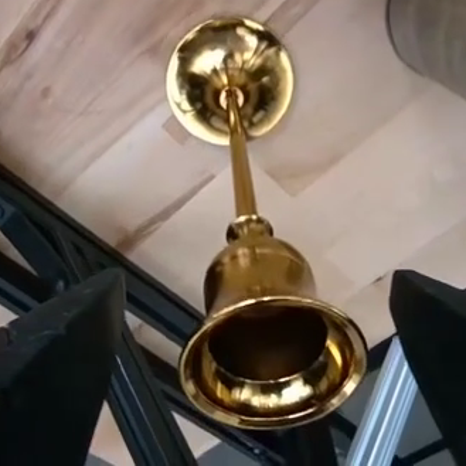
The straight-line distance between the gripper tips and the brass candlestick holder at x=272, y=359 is 2.2 centimeters.
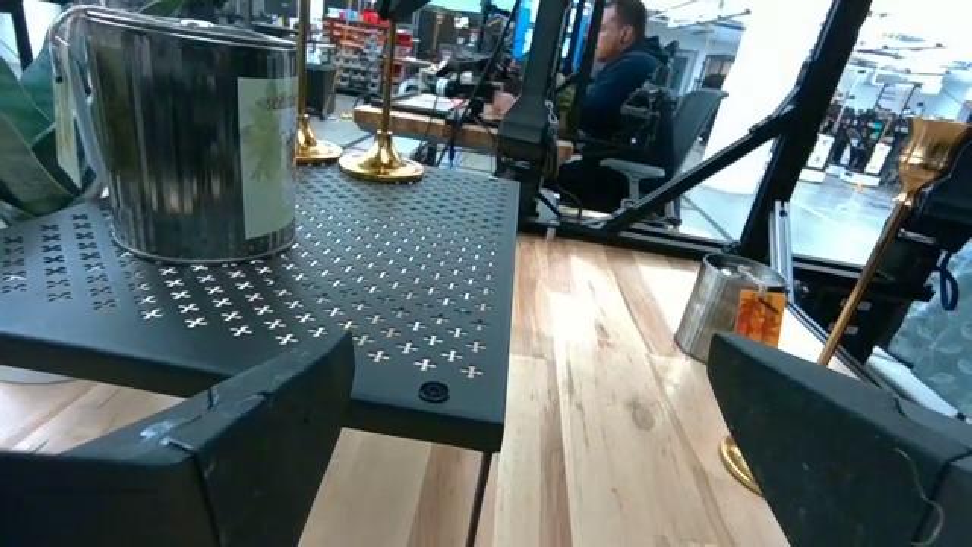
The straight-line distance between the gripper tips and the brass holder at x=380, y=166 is 30.7 centimeters.
